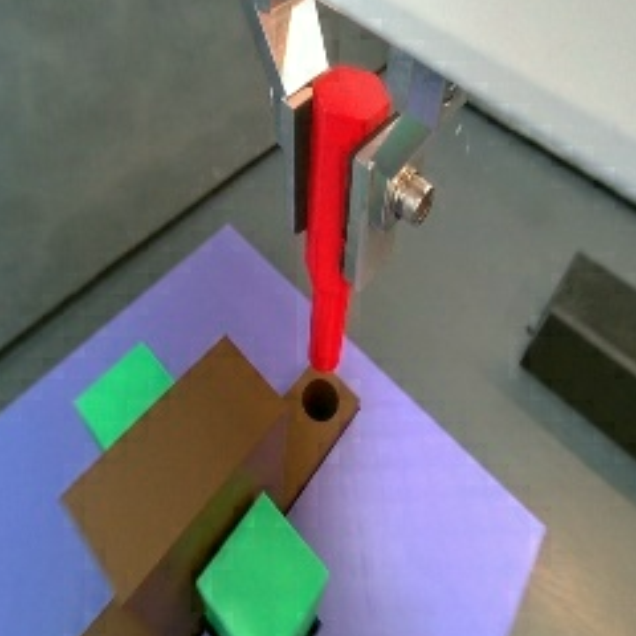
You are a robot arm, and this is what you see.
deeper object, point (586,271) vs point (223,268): Point (586,271)
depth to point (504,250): 38.2 cm
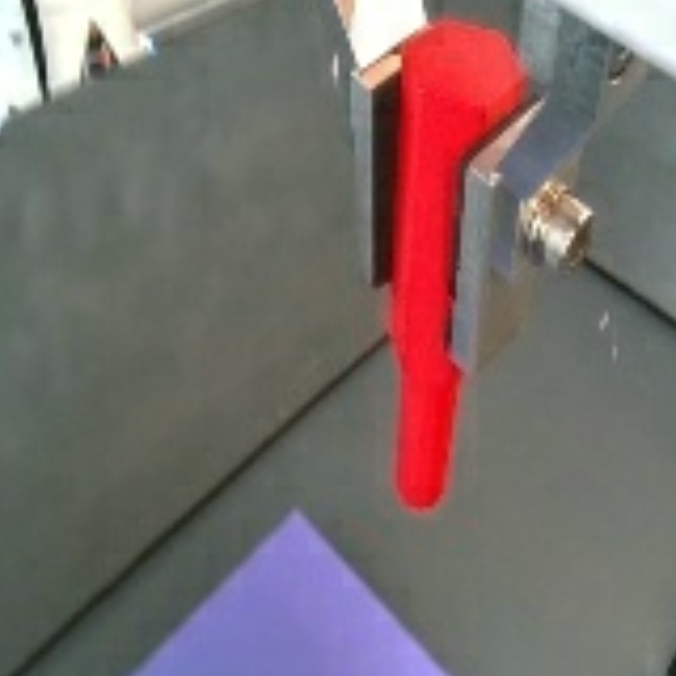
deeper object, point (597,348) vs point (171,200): Point (597,348)
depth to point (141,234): 43.7 cm
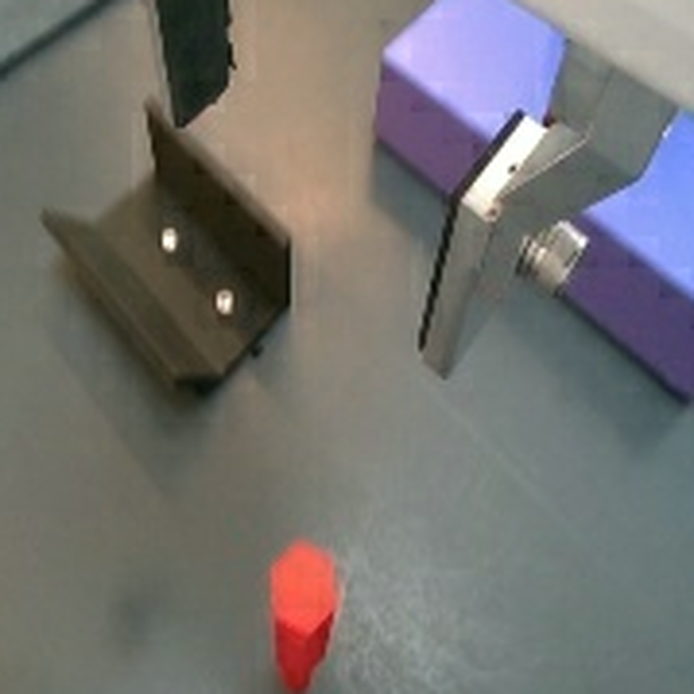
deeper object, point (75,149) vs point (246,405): Point (75,149)
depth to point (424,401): 34.3 cm
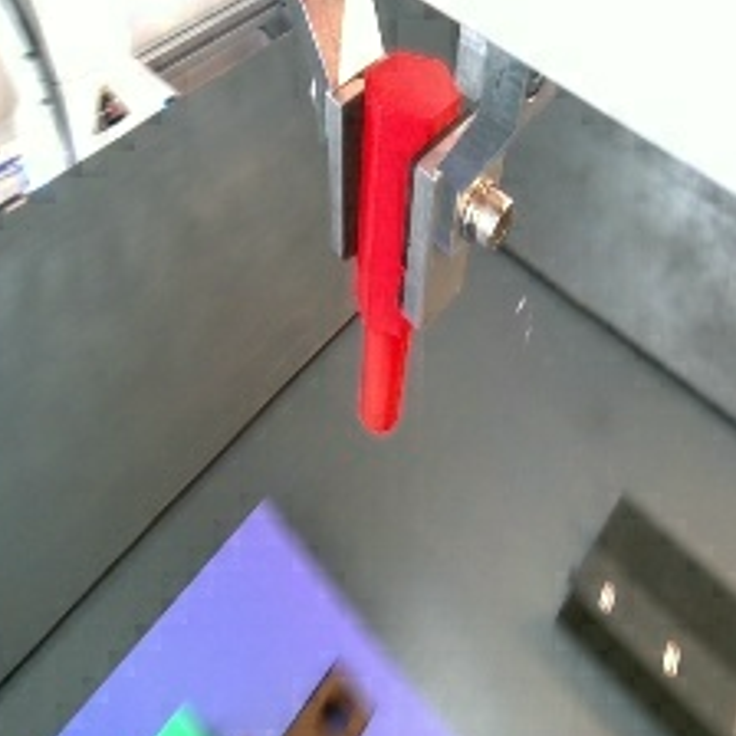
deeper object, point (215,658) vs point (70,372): Point (70,372)
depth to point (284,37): 47.5 cm
